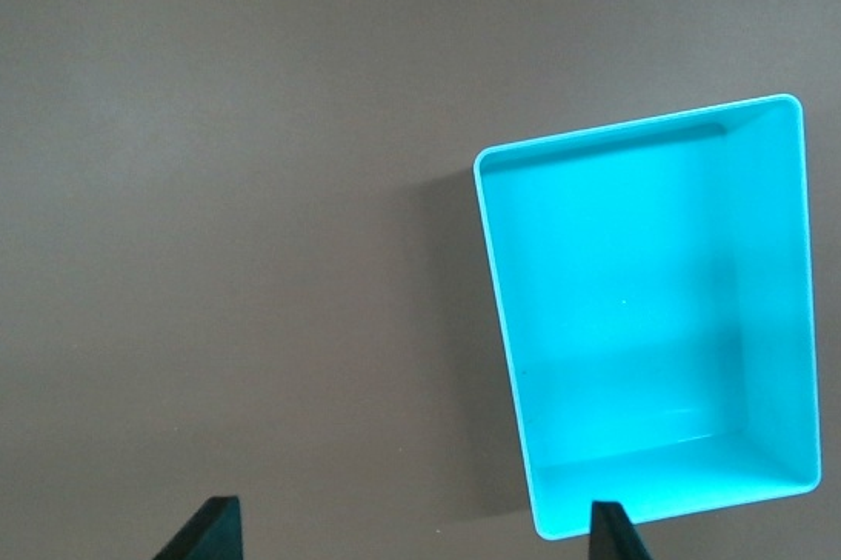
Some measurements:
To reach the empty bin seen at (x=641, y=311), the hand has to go right.
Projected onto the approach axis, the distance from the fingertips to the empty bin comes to 391 mm.
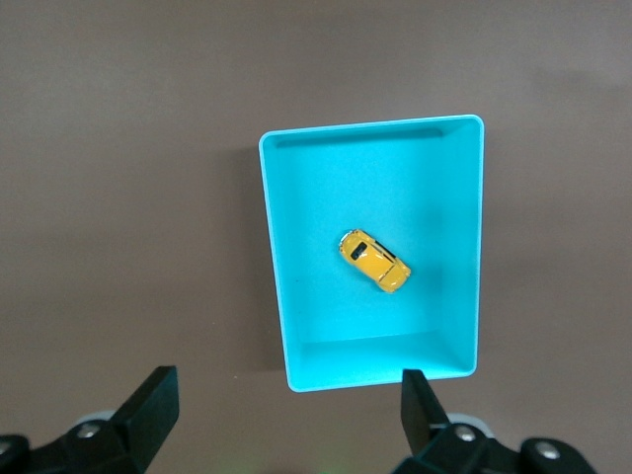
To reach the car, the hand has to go right.
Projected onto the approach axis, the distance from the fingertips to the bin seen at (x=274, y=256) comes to 273 mm.
